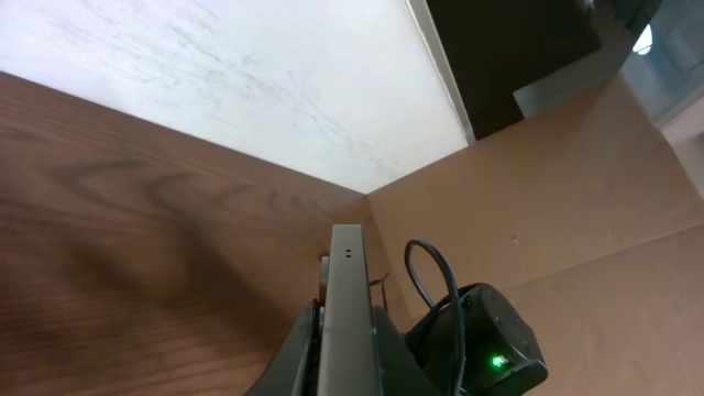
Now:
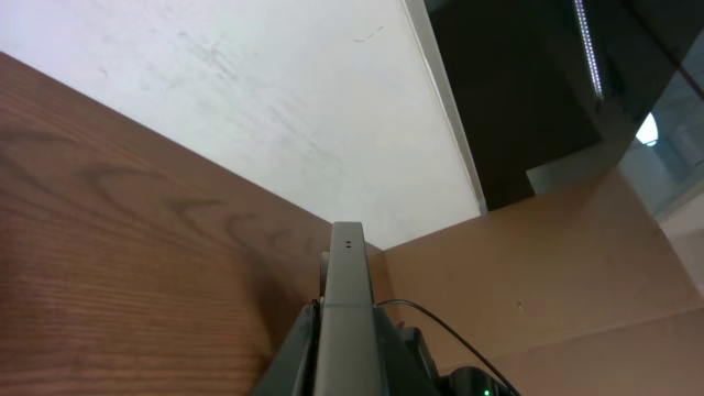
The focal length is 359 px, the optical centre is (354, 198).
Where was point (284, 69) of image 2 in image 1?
out of view
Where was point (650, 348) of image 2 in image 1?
[653, 267]
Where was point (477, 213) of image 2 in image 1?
[465, 144]
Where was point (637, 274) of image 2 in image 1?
[640, 191]
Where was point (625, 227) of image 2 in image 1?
[627, 141]
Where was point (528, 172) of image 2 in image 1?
[516, 93]
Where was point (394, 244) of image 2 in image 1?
[377, 187]
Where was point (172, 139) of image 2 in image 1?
[51, 88]
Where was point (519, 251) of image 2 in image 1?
[512, 180]
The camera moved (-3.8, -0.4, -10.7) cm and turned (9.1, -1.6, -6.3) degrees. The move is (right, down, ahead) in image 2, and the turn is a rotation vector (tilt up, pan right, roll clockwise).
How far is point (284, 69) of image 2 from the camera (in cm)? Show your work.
Same point in image 1: out of view, so can't triangulate
Depth by eye ≈ 44.1 cm
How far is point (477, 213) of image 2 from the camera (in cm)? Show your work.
Same point in image 1: (465, 144)
Lens distortion: small
Without the rotation = (465, 144) rotated by (-9.1, 1.6, 6.3) degrees = (477, 214)
Disparity in y = 214 − 213 = 1 px, too small to triangulate
Depth by eye ≈ 116.0 cm
